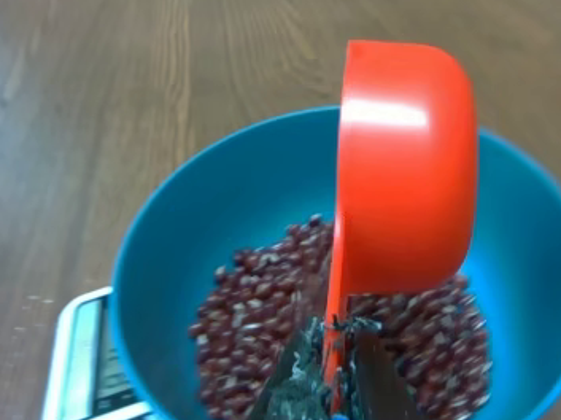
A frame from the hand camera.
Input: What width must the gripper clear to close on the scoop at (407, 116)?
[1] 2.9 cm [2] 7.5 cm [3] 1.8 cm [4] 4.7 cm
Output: [1] 2.9 cm
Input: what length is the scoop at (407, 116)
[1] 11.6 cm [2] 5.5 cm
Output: [2] 5.5 cm
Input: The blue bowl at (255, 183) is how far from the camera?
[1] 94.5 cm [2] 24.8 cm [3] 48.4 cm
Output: [2] 24.8 cm
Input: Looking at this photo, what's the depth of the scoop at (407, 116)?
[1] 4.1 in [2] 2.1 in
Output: [1] 4.1 in
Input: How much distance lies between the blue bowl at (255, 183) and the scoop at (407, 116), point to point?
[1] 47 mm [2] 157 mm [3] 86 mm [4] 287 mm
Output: [2] 157 mm
